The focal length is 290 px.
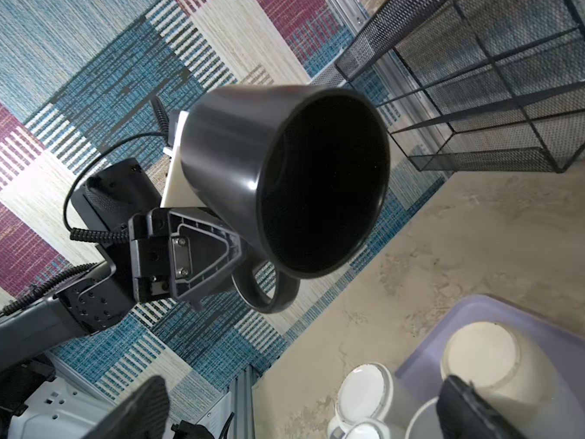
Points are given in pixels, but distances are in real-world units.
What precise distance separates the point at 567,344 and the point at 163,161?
2.411 feet

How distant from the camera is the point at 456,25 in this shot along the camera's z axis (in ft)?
1.693

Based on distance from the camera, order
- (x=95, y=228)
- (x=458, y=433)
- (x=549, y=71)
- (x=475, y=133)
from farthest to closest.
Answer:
1. (x=475, y=133)
2. (x=549, y=71)
3. (x=95, y=228)
4. (x=458, y=433)

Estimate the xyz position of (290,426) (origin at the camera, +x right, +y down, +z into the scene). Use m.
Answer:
(-0.003, 0.334, 0.499)

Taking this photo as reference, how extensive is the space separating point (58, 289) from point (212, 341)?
49.0 centimetres

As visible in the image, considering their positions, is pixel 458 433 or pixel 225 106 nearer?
pixel 458 433

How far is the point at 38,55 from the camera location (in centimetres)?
61.4

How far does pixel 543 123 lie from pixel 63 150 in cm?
90.8

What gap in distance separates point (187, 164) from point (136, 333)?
0.690 m

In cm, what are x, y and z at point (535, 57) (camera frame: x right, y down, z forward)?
(36.0, -22.4, 42.4)

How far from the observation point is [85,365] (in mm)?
707

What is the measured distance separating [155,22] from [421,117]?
636 millimetres

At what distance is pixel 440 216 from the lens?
24.75 inches

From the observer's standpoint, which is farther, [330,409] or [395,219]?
[395,219]

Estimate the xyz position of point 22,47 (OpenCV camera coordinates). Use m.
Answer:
(-0.531, -0.317, 0.608)

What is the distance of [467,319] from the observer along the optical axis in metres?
0.394

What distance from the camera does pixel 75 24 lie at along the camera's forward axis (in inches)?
24.31

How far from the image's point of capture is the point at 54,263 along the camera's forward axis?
0.665 m

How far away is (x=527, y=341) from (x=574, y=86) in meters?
0.341

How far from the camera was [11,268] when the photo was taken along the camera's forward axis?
25.71 inches

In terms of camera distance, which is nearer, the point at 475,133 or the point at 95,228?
the point at 95,228

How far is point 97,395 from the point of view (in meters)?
0.720

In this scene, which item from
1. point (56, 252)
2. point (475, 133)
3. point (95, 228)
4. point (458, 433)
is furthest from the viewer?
point (56, 252)
